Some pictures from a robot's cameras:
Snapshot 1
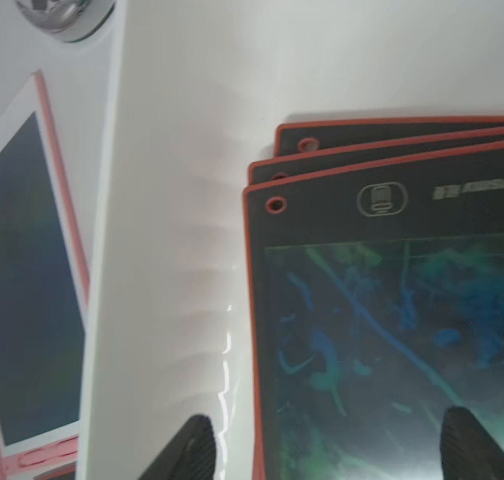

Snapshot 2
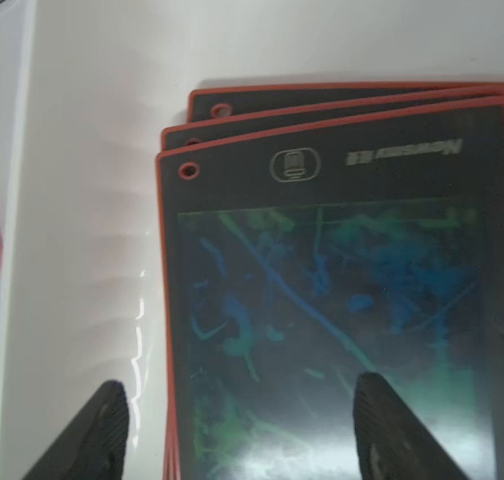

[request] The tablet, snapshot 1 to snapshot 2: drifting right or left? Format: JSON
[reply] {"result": "left"}
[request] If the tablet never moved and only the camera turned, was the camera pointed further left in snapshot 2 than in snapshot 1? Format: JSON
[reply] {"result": "no"}
